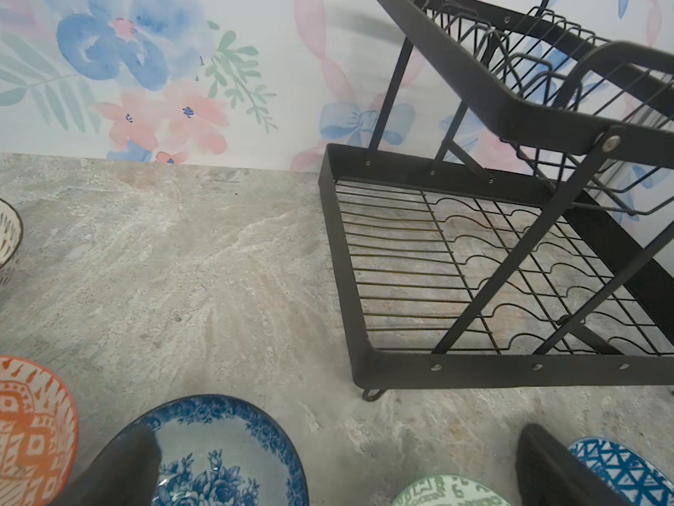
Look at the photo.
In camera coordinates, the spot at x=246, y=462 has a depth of 24.5 cm.
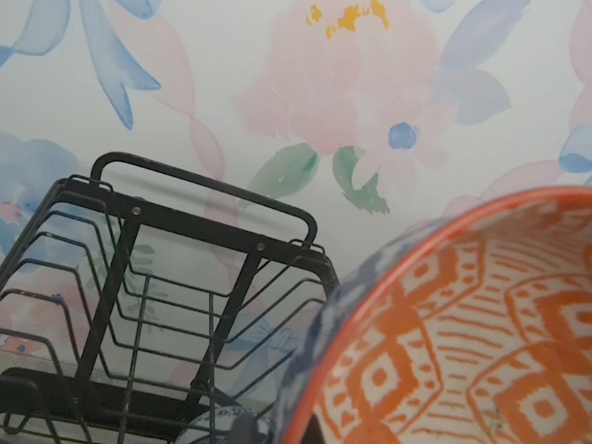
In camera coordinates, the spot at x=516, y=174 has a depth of 51.2 cm.
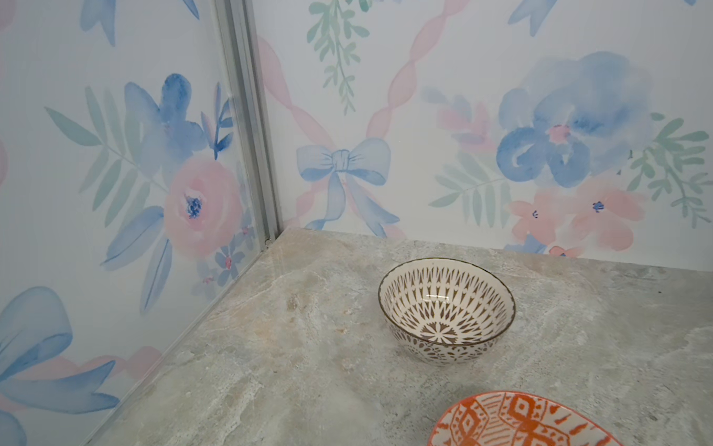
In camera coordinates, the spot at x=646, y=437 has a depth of 25.5 cm.
